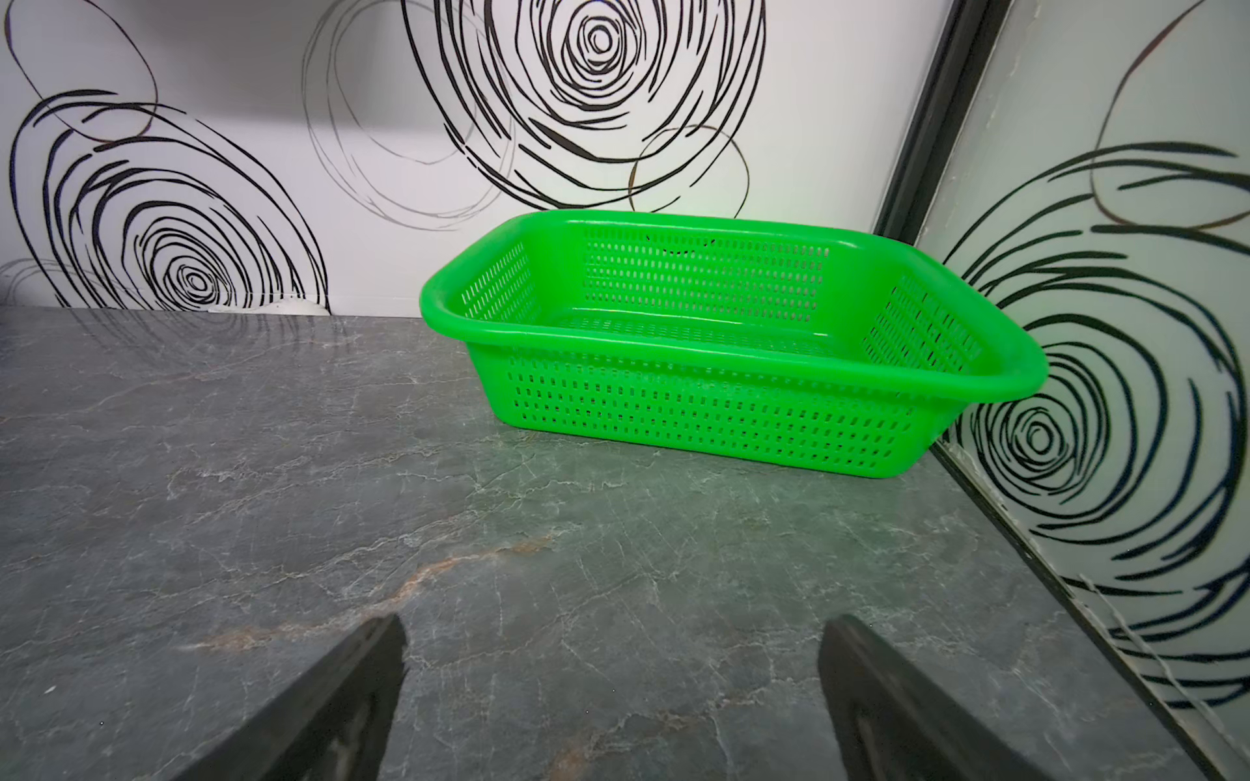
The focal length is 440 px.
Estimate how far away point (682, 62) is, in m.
0.40
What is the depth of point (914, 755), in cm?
6.9
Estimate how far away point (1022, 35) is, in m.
0.33
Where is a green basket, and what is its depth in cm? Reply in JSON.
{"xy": [711, 411], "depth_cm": 26.8}
